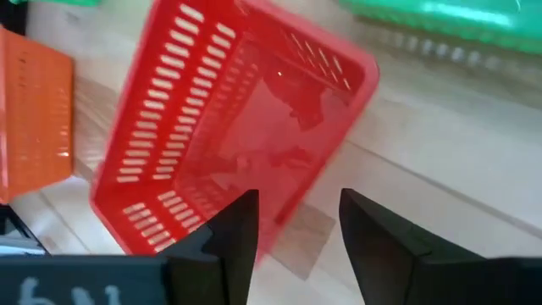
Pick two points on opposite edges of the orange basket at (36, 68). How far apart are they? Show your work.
Real size ≈ 14.5 cm
Edge pixels: (36, 42), (36, 188)
Size in the image = 188 - 42 = 146 px
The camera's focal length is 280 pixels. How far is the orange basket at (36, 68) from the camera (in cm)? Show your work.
Distance = focal length × real size / size in the image = 280 × 14.5 / 146 = 27.8 cm
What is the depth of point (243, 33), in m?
0.182
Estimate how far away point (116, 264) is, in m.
0.035
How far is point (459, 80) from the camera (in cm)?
12.8
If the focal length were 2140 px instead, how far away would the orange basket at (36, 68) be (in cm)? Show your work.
Distance = focal length × real size / size in the image = 2140 × 14.5 / 146 = 212.5 cm
